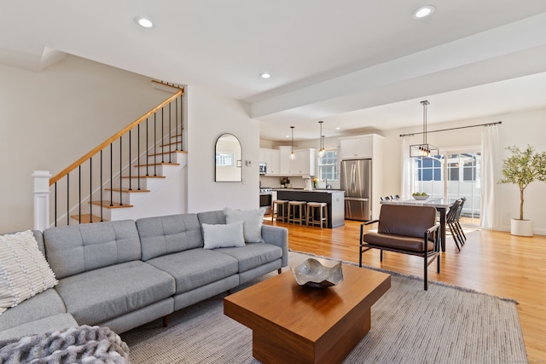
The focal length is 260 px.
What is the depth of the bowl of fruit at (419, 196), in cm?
524.6
